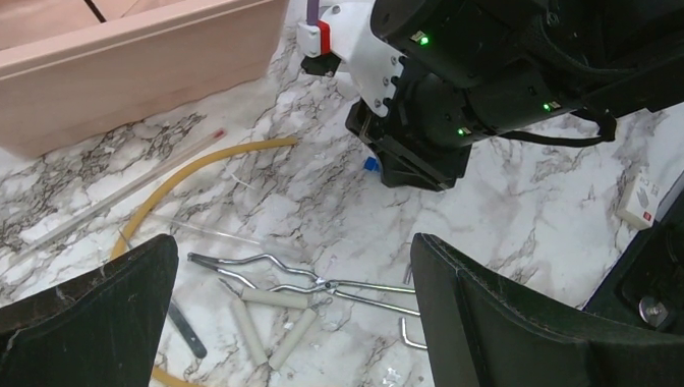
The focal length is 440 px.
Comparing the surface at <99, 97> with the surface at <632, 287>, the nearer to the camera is the surface at <99, 97>.
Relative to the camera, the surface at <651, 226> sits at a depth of 48.2 cm.
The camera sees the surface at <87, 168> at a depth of 37.1 cm.
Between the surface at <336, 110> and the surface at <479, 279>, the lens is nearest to the surface at <479, 279>.
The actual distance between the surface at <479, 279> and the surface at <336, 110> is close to 36.6 cm.
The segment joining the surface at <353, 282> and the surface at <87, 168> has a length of 25.4 cm.
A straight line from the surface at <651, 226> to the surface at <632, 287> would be 8.1 cm long.
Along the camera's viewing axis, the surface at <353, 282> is 38.6 cm out.
